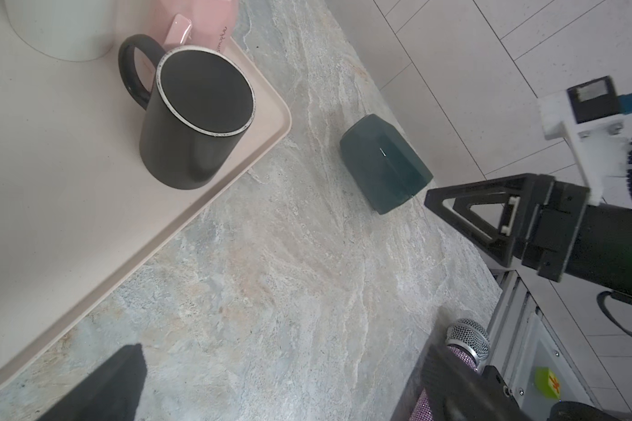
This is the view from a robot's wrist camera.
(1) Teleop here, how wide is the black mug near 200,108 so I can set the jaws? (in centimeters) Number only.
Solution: 8.9
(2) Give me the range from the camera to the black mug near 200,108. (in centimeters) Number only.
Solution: 22.7
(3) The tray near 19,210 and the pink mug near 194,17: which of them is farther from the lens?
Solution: pink mug
